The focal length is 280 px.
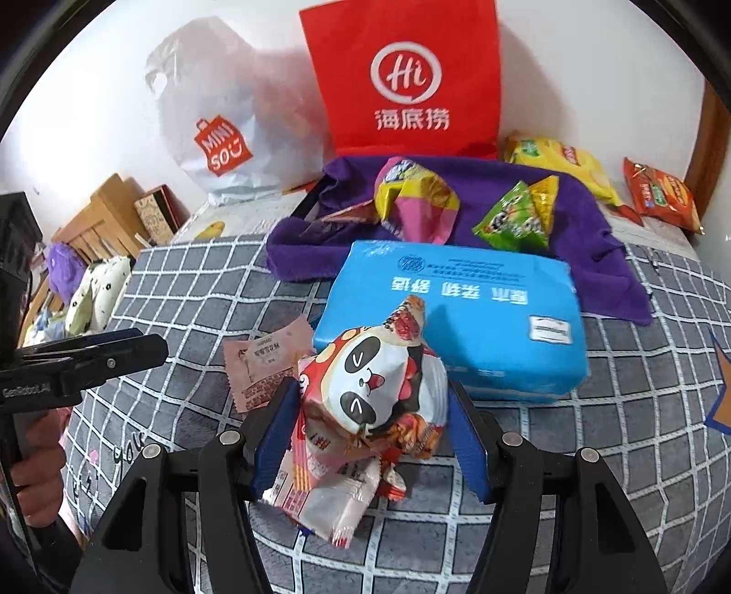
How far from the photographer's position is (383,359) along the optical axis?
101 mm

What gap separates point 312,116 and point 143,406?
435 millimetres

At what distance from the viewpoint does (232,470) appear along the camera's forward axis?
62 mm

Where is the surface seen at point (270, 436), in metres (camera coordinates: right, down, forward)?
(-0.031, 0.039, 0.078)

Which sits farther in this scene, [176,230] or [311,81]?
[176,230]

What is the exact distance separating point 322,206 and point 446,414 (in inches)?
11.27

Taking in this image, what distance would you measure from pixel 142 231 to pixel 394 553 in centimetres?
100.0

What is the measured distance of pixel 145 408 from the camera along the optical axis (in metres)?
0.19

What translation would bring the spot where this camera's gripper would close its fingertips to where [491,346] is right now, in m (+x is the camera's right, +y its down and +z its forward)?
(0.059, -0.019, 0.003)

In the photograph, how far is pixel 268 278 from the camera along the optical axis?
27.3 centimetres

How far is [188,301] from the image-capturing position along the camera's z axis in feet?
0.90

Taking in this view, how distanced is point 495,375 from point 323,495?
0.358 ft

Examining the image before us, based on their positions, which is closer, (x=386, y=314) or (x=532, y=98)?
(x=386, y=314)

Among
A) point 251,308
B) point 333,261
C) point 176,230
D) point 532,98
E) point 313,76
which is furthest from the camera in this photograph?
point 176,230

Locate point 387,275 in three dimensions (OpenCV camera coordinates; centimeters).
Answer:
(0.9, -2.1, 16.6)

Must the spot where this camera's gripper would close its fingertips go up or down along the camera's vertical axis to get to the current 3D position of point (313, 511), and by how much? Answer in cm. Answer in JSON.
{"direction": "down", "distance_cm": 6.6}

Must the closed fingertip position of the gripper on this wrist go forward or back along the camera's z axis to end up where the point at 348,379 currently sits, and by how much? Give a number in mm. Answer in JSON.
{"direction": "back", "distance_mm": 31}

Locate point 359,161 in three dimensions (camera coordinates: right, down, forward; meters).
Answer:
(-0.017, -0.207, 0.349)

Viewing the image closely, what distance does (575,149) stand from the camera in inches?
11.80

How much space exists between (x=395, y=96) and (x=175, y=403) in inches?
16.00

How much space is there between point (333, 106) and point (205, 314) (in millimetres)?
303

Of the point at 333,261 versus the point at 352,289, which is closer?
the point at 352,289

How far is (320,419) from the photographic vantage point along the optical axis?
0.10 metres

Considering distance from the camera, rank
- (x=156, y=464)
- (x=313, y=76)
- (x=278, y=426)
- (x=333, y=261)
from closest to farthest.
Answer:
1. (x=156, y=464)
2. (x=278, y=426)
3. (x=333, y=261)
4. (x=313, y=76)

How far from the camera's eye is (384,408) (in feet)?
0.31

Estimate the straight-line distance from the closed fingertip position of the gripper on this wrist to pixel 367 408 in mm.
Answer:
36

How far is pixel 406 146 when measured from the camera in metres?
0.33
